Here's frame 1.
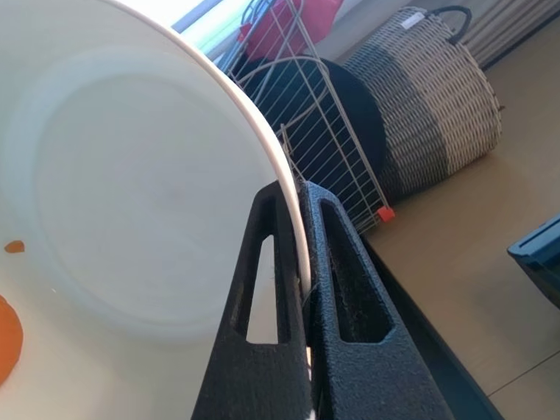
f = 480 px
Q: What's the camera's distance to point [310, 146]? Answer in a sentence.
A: The distance from the camera to point [310, 146] comes out to 903 mm.
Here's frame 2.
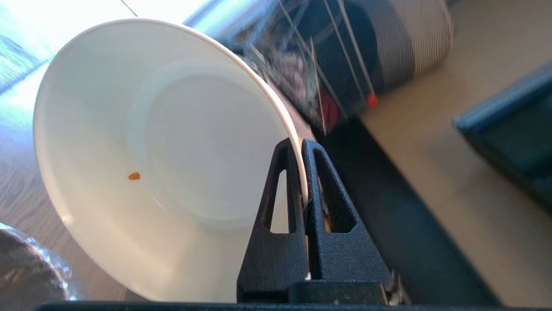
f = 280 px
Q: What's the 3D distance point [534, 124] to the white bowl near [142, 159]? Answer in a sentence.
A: The 3D distance between point [534, 124] and the white bowl near [142, 159] comes to 730 mm.
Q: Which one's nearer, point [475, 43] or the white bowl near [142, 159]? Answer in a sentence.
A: For point [475, 43] versus the white bowl near [142, 159], closer to the camera is the white bowl near [142, 159].
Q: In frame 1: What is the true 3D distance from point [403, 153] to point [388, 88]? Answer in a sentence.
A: As the crow flies, point [403, 153] to point [388, 88] is 127 mm.
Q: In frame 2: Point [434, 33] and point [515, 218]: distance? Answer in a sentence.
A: distance from point [434, 33] to point [515, 218] is roughly 559 mm
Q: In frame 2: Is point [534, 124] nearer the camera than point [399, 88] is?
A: yep
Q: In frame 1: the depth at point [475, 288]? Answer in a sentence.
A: From the lens, point [475, 288] is about 833 mm away.
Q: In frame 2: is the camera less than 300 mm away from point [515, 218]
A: nope
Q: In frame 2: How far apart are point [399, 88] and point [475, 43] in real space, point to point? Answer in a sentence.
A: The segment joining point [399, 88] and point [475, 43] has a length of 259 mm.
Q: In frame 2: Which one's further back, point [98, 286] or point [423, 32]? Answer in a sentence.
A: Given point [98, 286] and point [423, 32], the farther one from the lens is point [423, 32].
